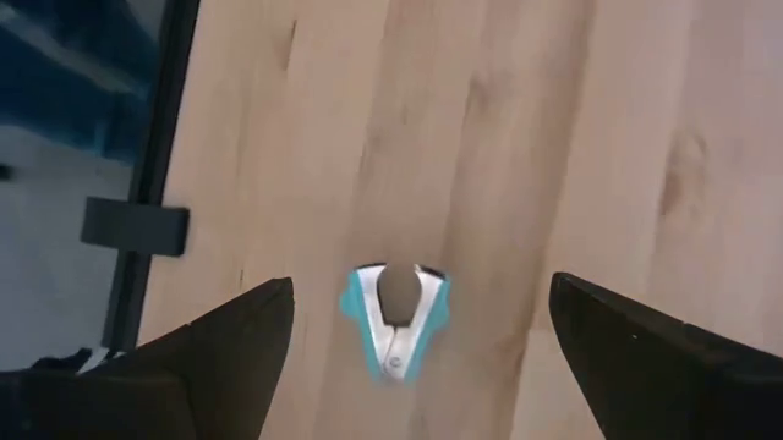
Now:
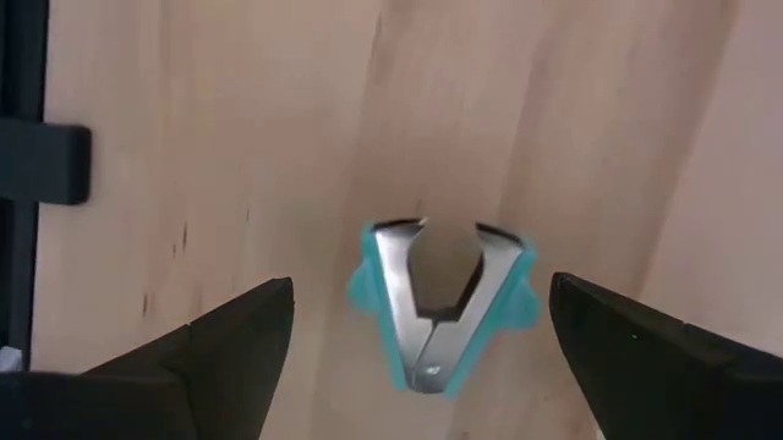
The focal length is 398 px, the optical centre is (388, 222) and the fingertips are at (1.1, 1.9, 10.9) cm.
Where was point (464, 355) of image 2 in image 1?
[415, 350]
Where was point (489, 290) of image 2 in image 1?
[426, 306]
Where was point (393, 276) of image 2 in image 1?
[368, 297]
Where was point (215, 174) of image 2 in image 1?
[264, 237]
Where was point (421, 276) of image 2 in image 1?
[388, 301]
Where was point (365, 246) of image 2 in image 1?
[351, 278]
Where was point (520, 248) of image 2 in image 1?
[442, 280]
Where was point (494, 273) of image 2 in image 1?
[428, 296]
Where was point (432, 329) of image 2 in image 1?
[394, 332]
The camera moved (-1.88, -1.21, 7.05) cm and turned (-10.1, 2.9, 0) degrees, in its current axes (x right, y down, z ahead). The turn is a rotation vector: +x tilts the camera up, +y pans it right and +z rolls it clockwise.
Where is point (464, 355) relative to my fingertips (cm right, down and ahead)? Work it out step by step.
Match in image 1: (415, 350)
Lens distortion: small
Without the rotation = (415, 350) rotated by (10.1, -2.9, 0) degrees = (394, 276)
Disparity in y = 276 - 355 = -79 px
Pixels from centre = 276 - 222 = 54 px
Depth = (focal length * move down - pixels from centre * move ahead) / disparity = (398 * (-1.21) - 54 * 7.05) / (-79) = (-481.58 - 380.7) / (-79) = -862.28 / (-79) = 10.9 cm
Right of the camera = (x - centre x) * depth / focal length = (464 - 388) * 10.9 / 398 = 2.1 cm
Down from the camera = (y - centre y) * depth / focal length = (355 - 222) * 10.9 / 398 = 3.6 cm
Offset = (right, down, depth) - fingertips = (2.1, 3.6, 10.9) - (1.1, 1.9, 10.9) = (1.0, 1.7, 0.0) cm
Between the fingers? maybe
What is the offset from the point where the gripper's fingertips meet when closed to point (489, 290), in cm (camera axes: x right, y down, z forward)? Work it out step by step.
Match in image 1: (426, 306)
Lens distortion: small
Without the rotation = (426, 306) rotated by (10.1, -2.9, 0) degrees = (405, 234)
Disparity in x = 405 - 489 = -84 px
Pixels from centre = 405 - 388 = 17 px
Depth = (focal length * move right - pixels from centre * move ahead) / disparity = (398 * (-1.88) - 17 * 7.05) / (-84) = (-748.24 - 119.85) / (-84) = -868.09 / (-84) = 10.3 cm
Right of the camera = (x - centre x) * depth / focal length = (489 - 388) * 10.3 / 398 = 2.6 cm
Down from the camera = (y - centre y) * depth / focal length = (290 - 222) * 10.3 / 398 = 1.8 cm
Offset = (right, down, depth) - fingertips = (2.6, 1.8, 10.3) - (1.1, 1.9, 10.9) = (1.5, -0.1, -0.6) cm
Between the fingers? yes
